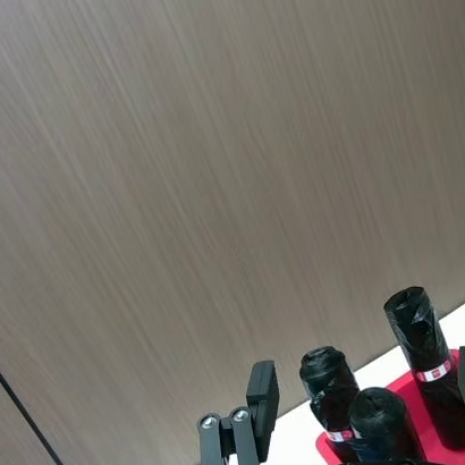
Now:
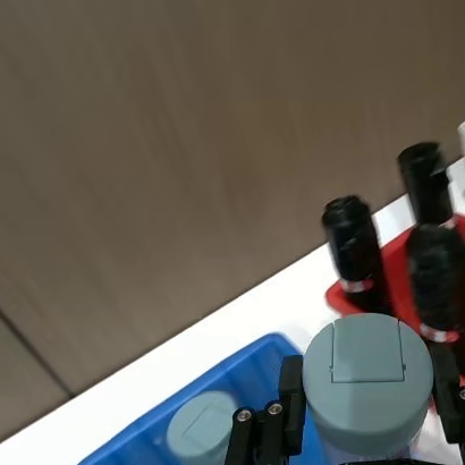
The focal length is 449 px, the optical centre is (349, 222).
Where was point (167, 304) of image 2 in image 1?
[193, 435]
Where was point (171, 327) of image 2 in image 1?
[197, 457]
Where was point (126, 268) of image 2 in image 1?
[156, 400]
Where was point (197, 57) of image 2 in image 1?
[222, 215]
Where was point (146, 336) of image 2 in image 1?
out of view
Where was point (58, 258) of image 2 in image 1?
[98, 391]
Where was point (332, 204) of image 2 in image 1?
[310, 355]
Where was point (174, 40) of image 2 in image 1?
[201, 204]
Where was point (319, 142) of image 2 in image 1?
[340, 277]
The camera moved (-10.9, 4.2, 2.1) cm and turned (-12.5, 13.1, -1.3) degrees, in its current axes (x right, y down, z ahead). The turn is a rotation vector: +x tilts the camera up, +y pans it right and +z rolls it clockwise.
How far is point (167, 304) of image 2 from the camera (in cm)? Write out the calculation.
In image 1: (193, 435)
Lens distortion: small
Without the rotation = (193, 435) rotated by (12.5, -13.1, 1.3) degrees = (80, 336)
Parallax in x = 80 - 167 = -87 px
Pixels from centre = 80 - 349 = -269 px
Depth = (focal length · move right - pixels from centre · move ahead) / parallax = (449 · (-10.9) - (-269) · 2.1) / (-87) = (-4894.1 - (-564.9)) / (-87) = -4329.2 / (-87) = 49.8 cm
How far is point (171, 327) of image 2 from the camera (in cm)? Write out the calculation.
In image 1: (197, 457)
Lens distortion: small
Without the rotation = (197, 457) rotated by (12.5, -13.1, 1.3) degrees = (86, 356)
Parallax in x = 86 - 171 = -85 px
Pixels from centre = 86 - 349 = -263 px
Depth = (focal length · move right - pixels from centre · move ahead) / parallax = (449 · (-10.9) - (-263) · 2.1) / (-85) = (-4894.1 - (-552.3)) / (-85) = -4341.8 / (-85) = 51.1 cm
